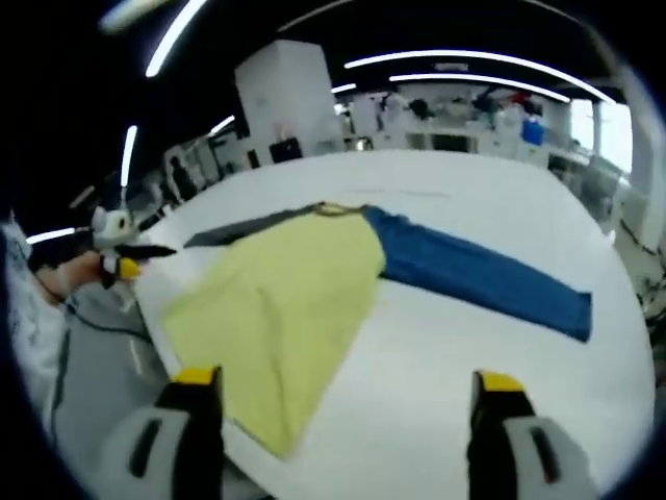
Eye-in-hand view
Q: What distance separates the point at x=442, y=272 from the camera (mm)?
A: around 260 millimetres
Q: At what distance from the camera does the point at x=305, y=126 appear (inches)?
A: around 96 inches
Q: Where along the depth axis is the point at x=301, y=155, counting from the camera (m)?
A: around 2.59 metres
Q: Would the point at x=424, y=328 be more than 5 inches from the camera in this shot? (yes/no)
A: yes
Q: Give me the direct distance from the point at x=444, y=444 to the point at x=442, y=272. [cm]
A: around 20 centimetres
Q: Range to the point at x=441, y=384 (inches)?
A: around 6 inches
